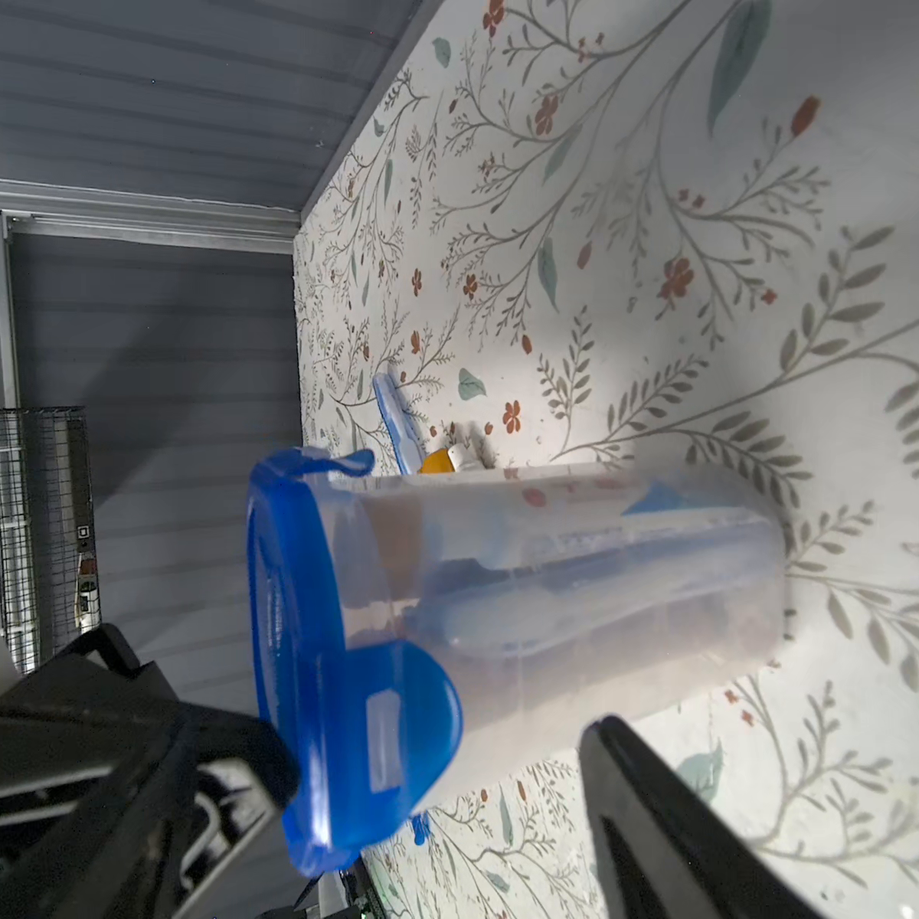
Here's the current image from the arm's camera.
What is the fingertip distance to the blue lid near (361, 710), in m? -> 0.011
